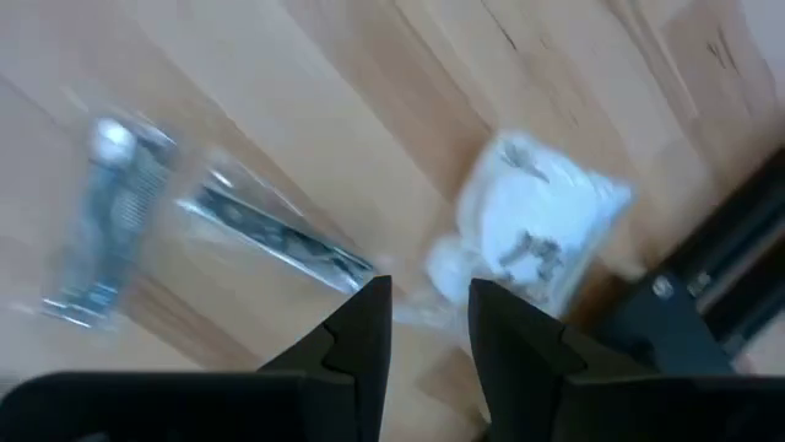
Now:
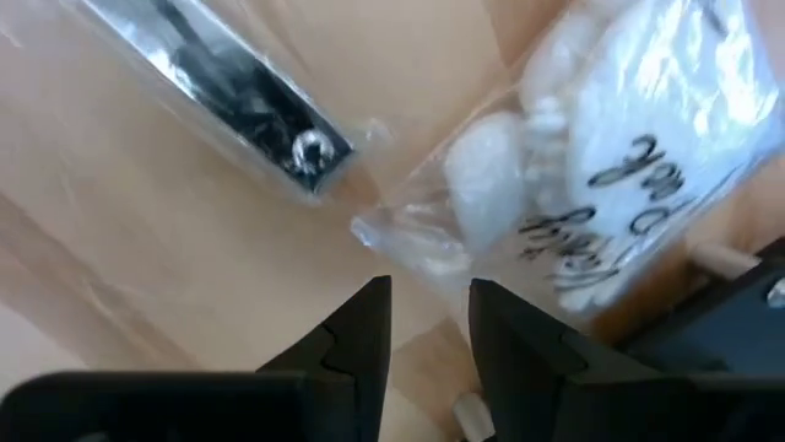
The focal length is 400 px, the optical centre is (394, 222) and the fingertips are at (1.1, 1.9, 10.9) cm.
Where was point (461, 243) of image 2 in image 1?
[449, 305]
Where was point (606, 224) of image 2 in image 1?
[524, 279]
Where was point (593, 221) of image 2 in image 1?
[514, 280]
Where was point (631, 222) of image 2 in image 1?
[539, 274]
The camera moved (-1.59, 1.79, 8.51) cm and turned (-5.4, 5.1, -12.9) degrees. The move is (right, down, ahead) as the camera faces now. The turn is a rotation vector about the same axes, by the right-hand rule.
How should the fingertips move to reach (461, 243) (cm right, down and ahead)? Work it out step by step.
In image 1: (449, 305)
Lens distortion: small
With the camera's turn undone = (449, 305) rotated by (5.4, -5.1, 12.9) degrees = (398, 272)
Shift in x = 398 − 461 = -63 px
Pixels from centre = 398 − 394 = 4 px
Depth = (focal length × move right − pixels from centre × move ahead) / shift = (400 × (-1.59) − 4 × 8.51) / (-63) = (-636 − 34.04) / (-63) = -670.04 / (-63) = 10.6 cm
Right of the camera = (x − centre x) × depth / focal length = (461 − 394) × 10.6 / 400 = 1.8 cm
Down from the camera = (y − centre y) × depth / focal length = (243 − 222) × 10.6 / 400 = 0.6 cm
Offset = (right, down, depth) − fingertips = (1.8, 0.6, 10.6) − (1.1, 1.9, 10.9) = (0.7, -1.3, -0.3) cm
Between the fingers? maybe
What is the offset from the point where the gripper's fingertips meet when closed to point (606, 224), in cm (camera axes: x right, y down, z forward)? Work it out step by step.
In image 1: (524, 279)
Lens distortion: small
With the camera's turn undone = (524, 279) rotated by (5.4, -5.1, 12.9) degrees = (473, 263)
Shift in x = 473 − 606 = -133 px
Pixels from centre = 473 − 394 = 79 px
Depth = (focal length × move right − pixels from centre × move ahead) / shift = (400 × (-1.59) − 79 × 8.51) / (-133) = (-636 − 672.29) / (-133) = -1308.29 / (-133) = 9.8 cm
Right of the camera = (x − centre x) × depth / focal length = (606 − 394) × 9.8 / 400 = 5.2 cm
Down from the camera = (y − centre y) × depth / focal length = (224 − 222) × 9.8 / 400 = 0.0 cm
Offset = (right, down, depth) − fingertips = (5.2, 0.0, 9.8) − (1.1, 1.9, 10.9) = (4.1, -1.9, -1.1) cm
Between the fingers? no
